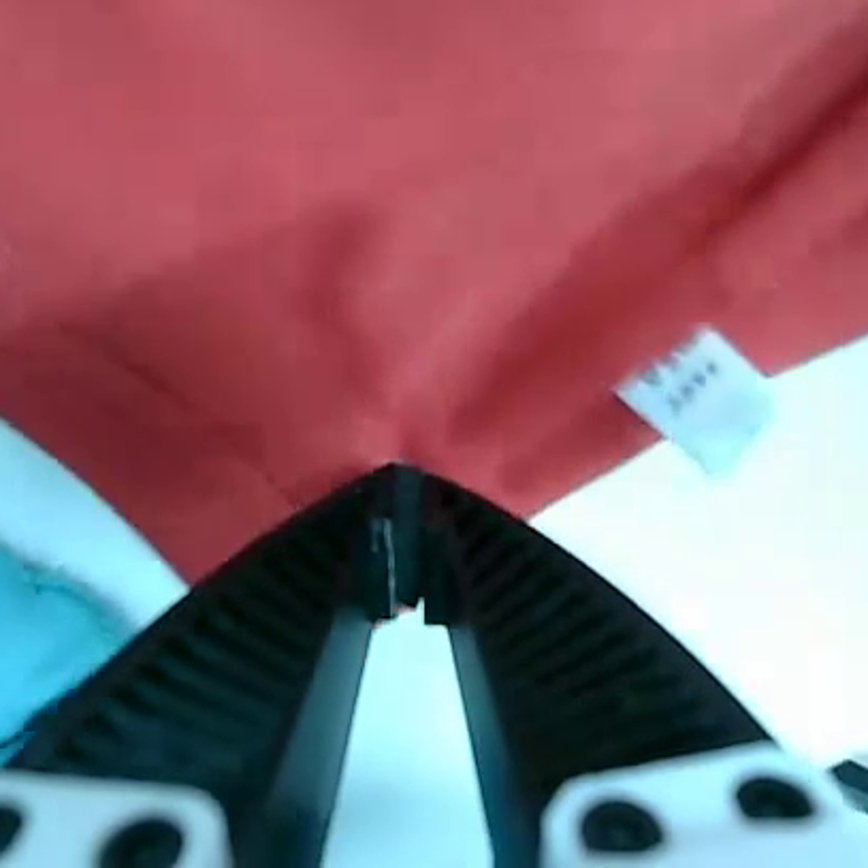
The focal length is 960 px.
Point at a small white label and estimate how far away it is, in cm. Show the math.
Position in the image: (698, 395)
Edge pixels: (666, 438), (739, 354)
Size in pixels = sqrt((739 - 666)**2 + (438 - 354)**2) = 111 px
Real size ~ 1.6 cm
Depth = focal length * real size / size in pixels = 960 * 1.6 / 111 = 13.8 cm
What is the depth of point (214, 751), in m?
0.082
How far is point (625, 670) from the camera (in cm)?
9.1
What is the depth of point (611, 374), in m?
0.135
